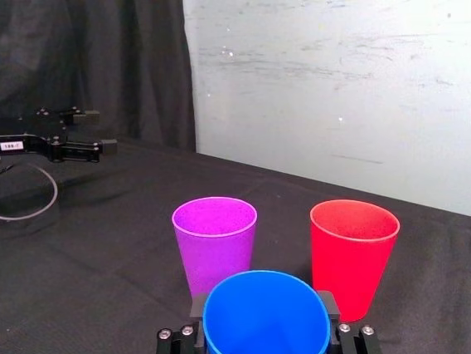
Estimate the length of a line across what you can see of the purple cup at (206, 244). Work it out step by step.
Actual size: about 5.5 cm
Edges: (180, 251), (253, 233)
Size in the image = sqrt((253 - 180)^2 + (251 - 233)^2) = 75 px
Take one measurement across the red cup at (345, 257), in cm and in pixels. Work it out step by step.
Actual size: about 5.4 cm
Edges: (311, 244), (383, 272)
Size in the image = sqrt((383 - 311)^2 + (272 - 244)^2) = 77 px
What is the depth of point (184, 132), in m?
0.97
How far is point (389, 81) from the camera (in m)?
0.68
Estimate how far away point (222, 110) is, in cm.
95.0
